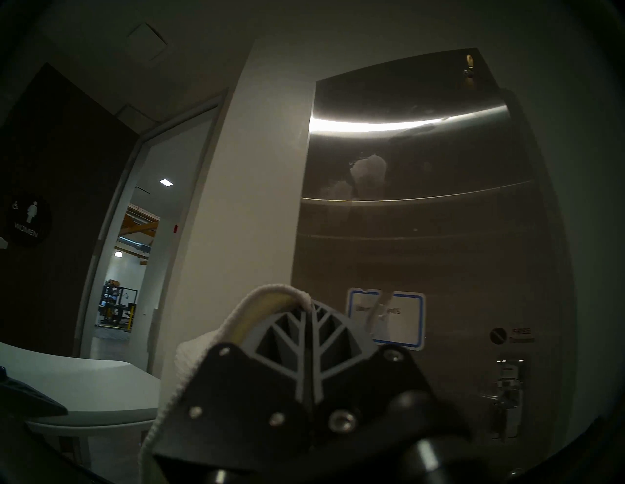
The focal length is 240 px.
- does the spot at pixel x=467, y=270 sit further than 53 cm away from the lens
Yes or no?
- no
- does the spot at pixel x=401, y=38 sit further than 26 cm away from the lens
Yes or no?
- yes
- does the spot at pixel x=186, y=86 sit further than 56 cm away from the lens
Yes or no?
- yes
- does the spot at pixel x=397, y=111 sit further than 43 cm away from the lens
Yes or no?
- no
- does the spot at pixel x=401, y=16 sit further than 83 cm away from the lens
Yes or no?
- no
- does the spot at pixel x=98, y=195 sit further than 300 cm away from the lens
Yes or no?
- no
